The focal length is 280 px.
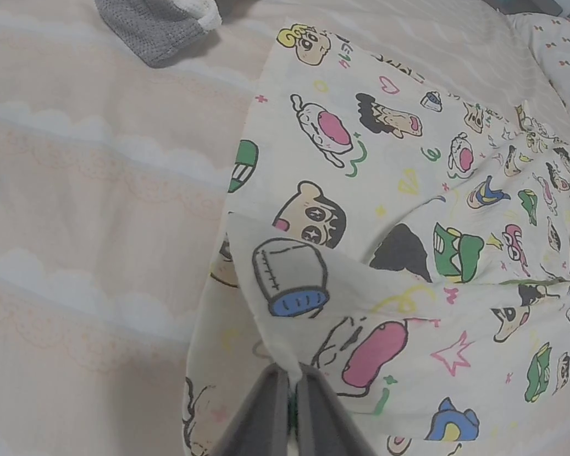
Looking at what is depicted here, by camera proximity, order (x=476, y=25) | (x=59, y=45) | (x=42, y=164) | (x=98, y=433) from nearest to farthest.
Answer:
(x=98, y=433) → (x=42, y=164) → (x=59, y=45) → (x=476, y=25)

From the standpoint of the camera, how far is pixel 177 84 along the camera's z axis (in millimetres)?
160

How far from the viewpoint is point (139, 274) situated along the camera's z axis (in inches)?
4.53

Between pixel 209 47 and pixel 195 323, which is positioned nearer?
pixel 195 323

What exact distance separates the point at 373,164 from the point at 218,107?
10.6cm

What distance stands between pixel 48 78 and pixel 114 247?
12.2 centimetres

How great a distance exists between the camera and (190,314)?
11.6 centimetres

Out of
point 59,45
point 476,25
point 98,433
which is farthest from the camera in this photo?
point 476,25

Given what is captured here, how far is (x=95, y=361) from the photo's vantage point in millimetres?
95

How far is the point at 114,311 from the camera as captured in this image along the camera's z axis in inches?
4.15

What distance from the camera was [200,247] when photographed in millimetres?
129

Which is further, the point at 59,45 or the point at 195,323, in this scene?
the point at 59,45

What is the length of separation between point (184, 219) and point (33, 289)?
75mm

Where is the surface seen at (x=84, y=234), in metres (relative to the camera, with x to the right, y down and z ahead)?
(-0.089, 0.004, 0.111)

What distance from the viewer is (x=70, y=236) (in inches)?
4.28

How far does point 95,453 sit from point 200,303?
0.077 metres

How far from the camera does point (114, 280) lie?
0.361 feet

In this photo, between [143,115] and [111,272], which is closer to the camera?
[111,272]

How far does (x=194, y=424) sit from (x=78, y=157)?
0.134 m

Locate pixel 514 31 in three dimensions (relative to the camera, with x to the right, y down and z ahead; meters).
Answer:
(0.878, -0.748, 0.752)

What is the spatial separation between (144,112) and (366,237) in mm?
145

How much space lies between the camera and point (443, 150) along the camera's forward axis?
0.713 feet

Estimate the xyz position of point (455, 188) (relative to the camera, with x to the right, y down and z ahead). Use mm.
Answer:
(130, -30, 196)
